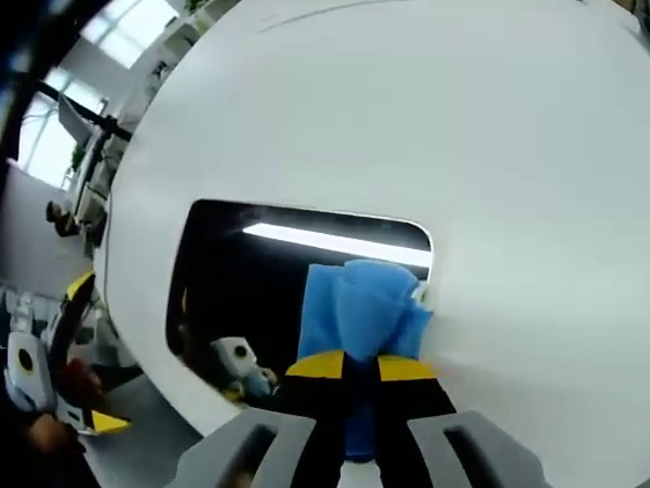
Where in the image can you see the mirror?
(277,285)

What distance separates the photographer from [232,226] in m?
0.191

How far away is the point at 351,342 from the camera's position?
10.2cm

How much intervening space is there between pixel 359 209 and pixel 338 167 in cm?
3.7

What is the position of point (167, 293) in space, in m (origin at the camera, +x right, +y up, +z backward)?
(-0.176, -0.054, -0.226)

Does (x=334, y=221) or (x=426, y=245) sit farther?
(x=334, y=221)

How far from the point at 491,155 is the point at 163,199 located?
14.02 inches

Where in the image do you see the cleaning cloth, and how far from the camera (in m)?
[358, 307], 0.103 m

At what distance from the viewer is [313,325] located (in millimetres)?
124

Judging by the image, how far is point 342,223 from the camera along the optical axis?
0.493 feet

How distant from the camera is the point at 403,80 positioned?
0.529 feet

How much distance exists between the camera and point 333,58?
202 millimetres

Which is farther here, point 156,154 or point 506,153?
point 156,154

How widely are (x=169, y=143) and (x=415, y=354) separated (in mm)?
427

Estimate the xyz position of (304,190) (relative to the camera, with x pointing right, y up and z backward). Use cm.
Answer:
(-1.5, 3.8, -17.4)

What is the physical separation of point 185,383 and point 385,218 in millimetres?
246

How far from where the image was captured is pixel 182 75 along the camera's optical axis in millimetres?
437

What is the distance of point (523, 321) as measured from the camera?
97mm

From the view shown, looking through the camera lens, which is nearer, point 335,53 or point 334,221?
point 334,221
